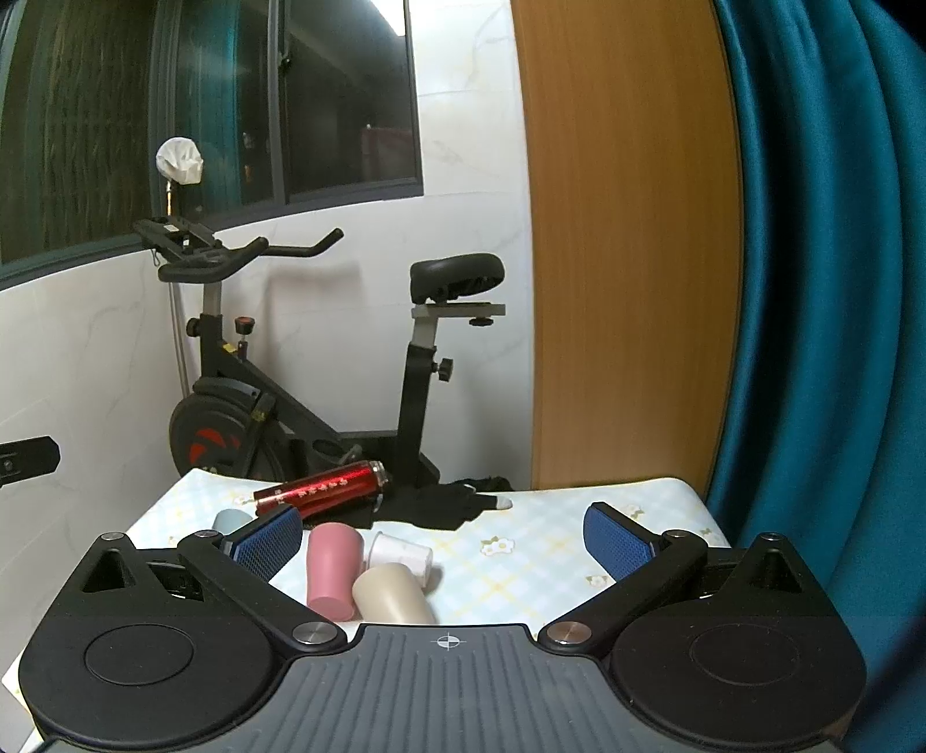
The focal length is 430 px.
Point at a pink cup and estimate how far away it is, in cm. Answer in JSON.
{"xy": [331, 571], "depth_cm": 43.2}
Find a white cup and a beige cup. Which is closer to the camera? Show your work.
White cup: pixel (403, 558), depth ≈ 45.9 cm
Beige cup: pixel (391, 594), depth ≈ 39.4 cm
Depths: 39.4 < 45.9
Closer to the camera: beige cup
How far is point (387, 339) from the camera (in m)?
1.249
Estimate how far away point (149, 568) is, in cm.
6.4
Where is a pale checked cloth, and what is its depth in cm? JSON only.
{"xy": [550, 556], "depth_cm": 51.3}
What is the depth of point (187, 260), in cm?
77.7
